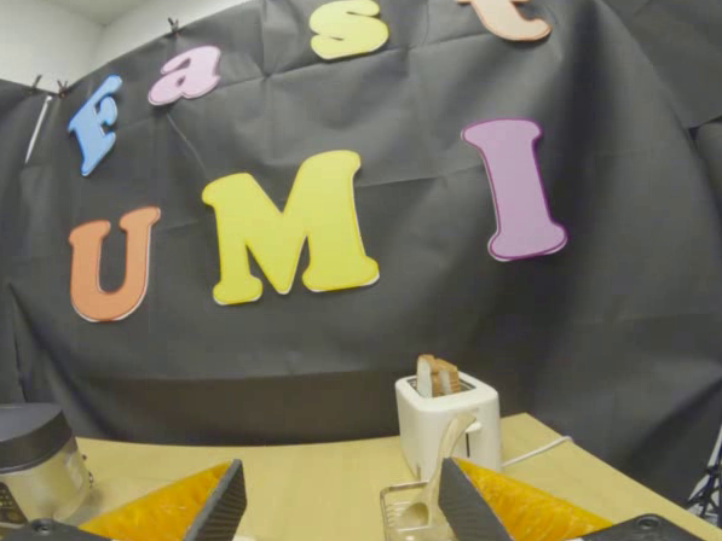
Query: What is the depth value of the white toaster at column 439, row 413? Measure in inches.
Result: 18.6
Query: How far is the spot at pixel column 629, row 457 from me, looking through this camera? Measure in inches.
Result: 23.2
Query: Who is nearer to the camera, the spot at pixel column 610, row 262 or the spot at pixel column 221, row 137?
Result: spot at pixel column 610, row 262
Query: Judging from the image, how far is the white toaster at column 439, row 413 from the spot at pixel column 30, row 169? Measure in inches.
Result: 58.2
